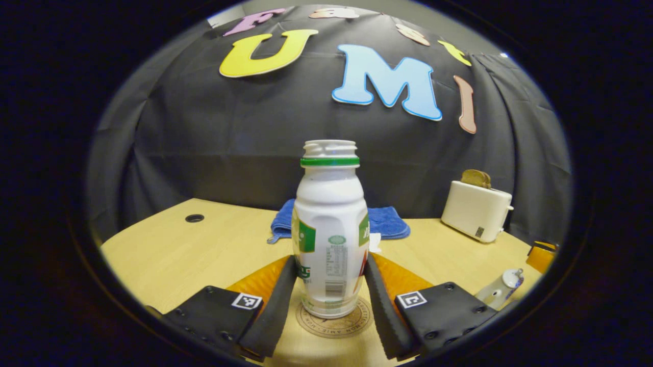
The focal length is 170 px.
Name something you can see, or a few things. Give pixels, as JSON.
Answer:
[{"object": "round coaster", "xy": [339, 323]}, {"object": "white water bottle", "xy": [330, 229]}, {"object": "teapot", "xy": [497, 294]}]

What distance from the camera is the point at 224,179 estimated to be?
18.02 inches

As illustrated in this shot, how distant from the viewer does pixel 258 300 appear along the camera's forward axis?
0.061 metres

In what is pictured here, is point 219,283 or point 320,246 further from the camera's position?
point 219,283

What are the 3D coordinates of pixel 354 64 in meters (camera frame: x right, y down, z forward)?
(0.078, -0.400, 0.342)

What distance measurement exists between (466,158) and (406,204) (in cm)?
33.3

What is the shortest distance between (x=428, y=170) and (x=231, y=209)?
0.646 m

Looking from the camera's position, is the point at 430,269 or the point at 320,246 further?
the point at 430,269

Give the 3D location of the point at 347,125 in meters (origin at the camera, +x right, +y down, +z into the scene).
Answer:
(0.052, -0.184, 0.406)

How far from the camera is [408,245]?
0.324 m

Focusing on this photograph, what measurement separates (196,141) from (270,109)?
30.3cm

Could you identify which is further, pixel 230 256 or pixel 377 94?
pixel 377 94

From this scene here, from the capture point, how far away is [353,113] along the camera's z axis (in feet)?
1.294

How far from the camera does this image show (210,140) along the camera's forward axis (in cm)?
41.0

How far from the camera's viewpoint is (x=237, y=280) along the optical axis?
0.596 ft

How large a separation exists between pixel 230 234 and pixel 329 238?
0.321 metres

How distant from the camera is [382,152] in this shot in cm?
43.2

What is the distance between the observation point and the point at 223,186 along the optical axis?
0.467 m
